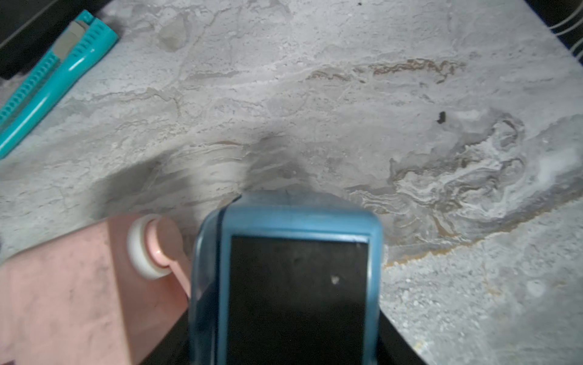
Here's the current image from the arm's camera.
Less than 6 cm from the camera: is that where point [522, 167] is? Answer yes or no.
no
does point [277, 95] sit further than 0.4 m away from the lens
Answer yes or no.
no
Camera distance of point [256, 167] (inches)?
6.2 in
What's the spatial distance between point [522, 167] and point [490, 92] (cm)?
5.8 cm
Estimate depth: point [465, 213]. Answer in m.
0.147 m
